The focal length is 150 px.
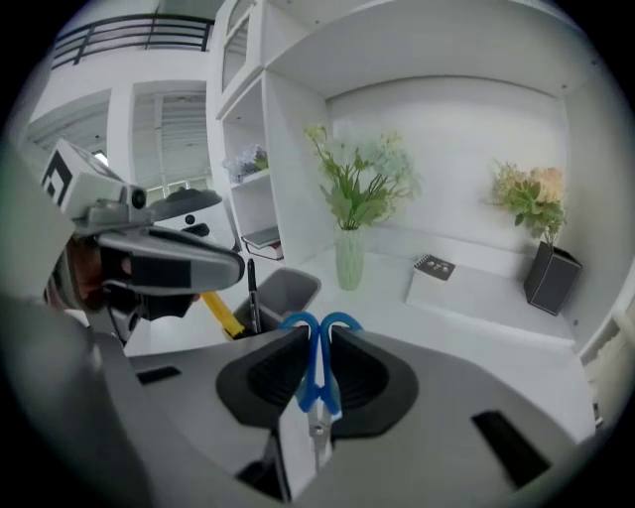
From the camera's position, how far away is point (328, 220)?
19.88 inches

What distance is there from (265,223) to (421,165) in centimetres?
57.7

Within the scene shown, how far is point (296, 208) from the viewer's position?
1.244ft

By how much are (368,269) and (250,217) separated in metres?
0.47

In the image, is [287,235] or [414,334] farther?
[287,235]

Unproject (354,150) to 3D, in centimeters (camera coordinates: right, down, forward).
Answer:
(4.2, -12.4, 15.7)

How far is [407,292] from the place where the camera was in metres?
0.28

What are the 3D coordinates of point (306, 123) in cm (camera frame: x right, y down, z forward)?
(-3.8, -35.3, 33.2)

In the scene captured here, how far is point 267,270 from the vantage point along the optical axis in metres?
0.41

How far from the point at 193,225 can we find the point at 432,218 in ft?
3.43

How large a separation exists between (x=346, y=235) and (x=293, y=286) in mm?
125

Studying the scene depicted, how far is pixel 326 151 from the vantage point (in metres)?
0.17

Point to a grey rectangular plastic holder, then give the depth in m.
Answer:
(289,289), 0.226 m

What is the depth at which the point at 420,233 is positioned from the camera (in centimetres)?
36.7

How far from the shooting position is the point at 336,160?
0.17m

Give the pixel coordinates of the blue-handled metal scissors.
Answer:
(318, 362)

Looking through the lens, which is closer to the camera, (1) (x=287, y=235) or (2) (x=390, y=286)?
(2) (x=390, y=286)

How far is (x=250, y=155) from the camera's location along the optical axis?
0.39 m

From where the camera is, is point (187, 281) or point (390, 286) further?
point (390, 286)
